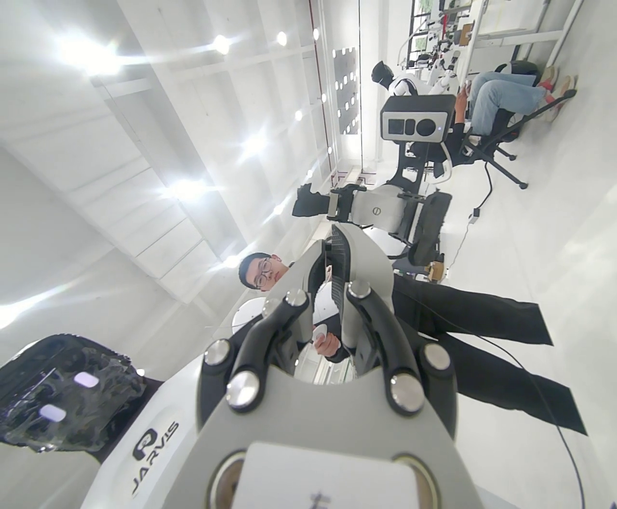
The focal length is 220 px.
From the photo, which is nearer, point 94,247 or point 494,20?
point 94,247

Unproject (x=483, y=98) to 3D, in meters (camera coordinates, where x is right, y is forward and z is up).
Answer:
(1.166, 1.605, 1.045)

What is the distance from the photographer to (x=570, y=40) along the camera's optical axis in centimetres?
146.2

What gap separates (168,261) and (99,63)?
91.77 inches

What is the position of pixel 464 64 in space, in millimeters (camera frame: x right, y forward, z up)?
(1220, 1903, 1538)

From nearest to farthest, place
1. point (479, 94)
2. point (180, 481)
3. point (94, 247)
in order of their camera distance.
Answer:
1. point (180, 481)
2. point (479, 94)
3. point (94, 247)

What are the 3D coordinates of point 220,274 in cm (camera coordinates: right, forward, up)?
(-184.3, 368.7, -61.9)

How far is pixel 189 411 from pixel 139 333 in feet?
11.180

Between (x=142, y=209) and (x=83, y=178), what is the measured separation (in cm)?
57.9

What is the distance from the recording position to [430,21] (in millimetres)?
4410

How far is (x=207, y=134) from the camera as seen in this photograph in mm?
3221

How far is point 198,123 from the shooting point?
310.0 cm

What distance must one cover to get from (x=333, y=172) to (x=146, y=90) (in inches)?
184.87

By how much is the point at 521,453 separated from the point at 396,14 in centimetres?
697.4

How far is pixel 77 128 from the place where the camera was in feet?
7.221

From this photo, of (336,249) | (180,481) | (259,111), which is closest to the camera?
(180,481)

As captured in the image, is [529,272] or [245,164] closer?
[529,272]

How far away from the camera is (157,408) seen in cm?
34.9

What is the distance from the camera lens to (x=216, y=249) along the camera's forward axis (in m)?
3.632

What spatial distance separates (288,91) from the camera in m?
4.435

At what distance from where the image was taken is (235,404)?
55 millimetres

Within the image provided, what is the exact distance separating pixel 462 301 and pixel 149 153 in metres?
3.631
